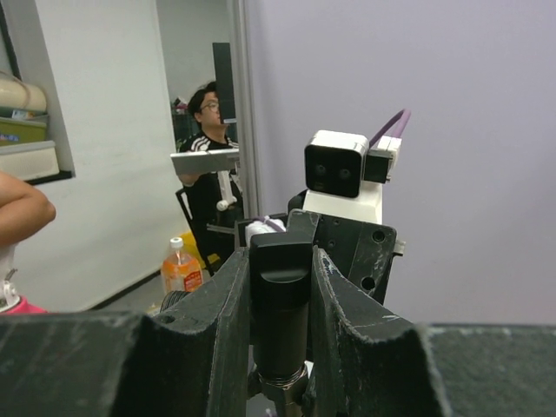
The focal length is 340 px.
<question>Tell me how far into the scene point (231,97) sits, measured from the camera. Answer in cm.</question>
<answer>Relative to the camera, point (231,97) sits at a depth of 100.8 cm.</answer>
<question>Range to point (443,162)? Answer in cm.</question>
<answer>The range from the camera to point (443,162) is 59.1 cm.</answer>
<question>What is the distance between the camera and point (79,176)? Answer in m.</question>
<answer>The depth of point (79,176) is 2.194 m.</answer>
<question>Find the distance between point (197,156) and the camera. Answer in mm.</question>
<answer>Seen from the camera, point (197,156) lies at a depth of 1120 mm.</answer>
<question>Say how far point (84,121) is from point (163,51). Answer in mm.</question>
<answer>As the crow flies, point (84,121) to point (163,51) is 987 mm.</answer>
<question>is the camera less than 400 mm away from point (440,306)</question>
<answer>no</answer>
